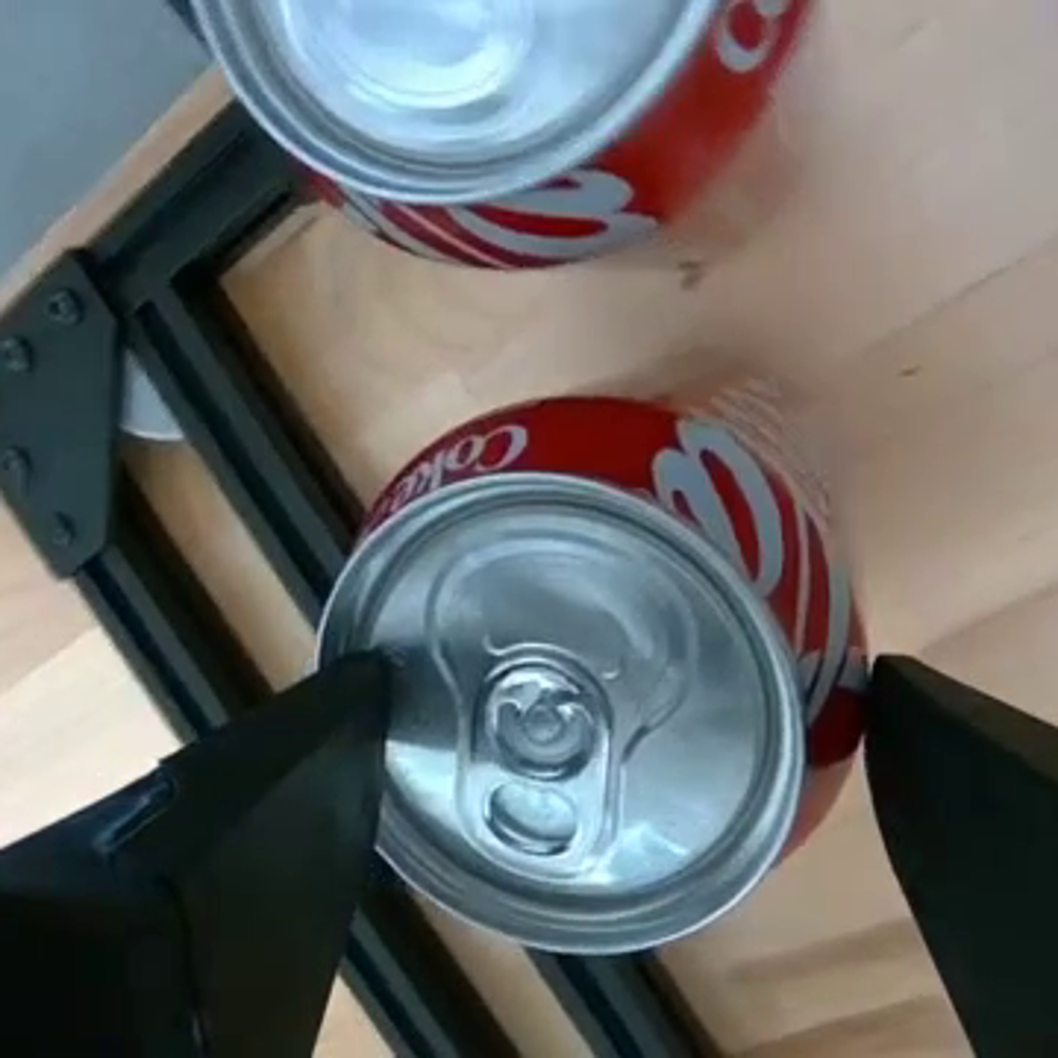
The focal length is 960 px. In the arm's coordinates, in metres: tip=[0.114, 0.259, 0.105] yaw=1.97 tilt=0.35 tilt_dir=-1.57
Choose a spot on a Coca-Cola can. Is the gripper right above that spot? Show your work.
Coca-Cola can: at (595, 589)
Where the gripper would land: (596, 703)
Gap right in the picture ≈ 0.000 m
Gap up in the picture ≈ 0.015 m
Picture right, in the arm's axes = (cos(yaw), sin(yaw)) = (cos(1.97), sin(1.97)) = (-0.389, 0.921)
Picture up, in the arm's axes = (-sin(yaw), cos(yaw)) = (-0.921, -0.389)
Move = gap right * picture right + gap up * picture up = 0.000 * (-0.389, 0.921) + 0.015 * (-0.921, -0.389) = (-0.014, -0.006) m
New position = tip + move = (0.114, 0.259) + (-0.014, -0.006) = (0.100, 0.253) m
Length of the move = sqrt((-0.014)^2 + (-0.006)^2) = 0.015 m
Lined up (within 0.02 m)? 0.015 < 0.02, so yes
